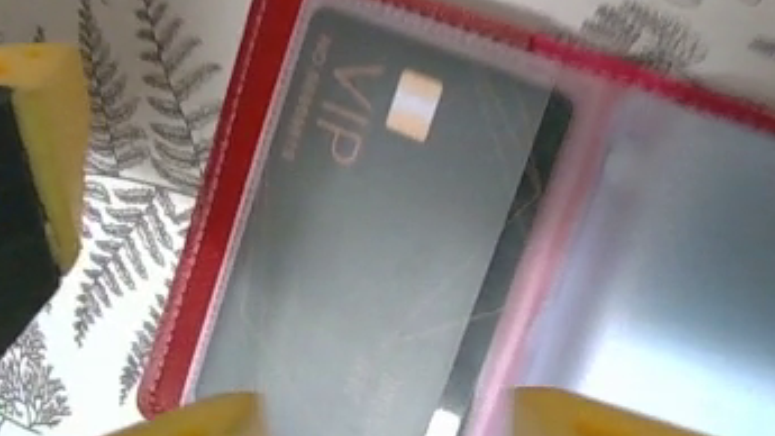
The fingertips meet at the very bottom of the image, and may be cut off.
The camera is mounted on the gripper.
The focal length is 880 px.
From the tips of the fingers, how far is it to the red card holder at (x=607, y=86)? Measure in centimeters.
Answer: 7.5cm
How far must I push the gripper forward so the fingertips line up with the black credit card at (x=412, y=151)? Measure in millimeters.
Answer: 70mm
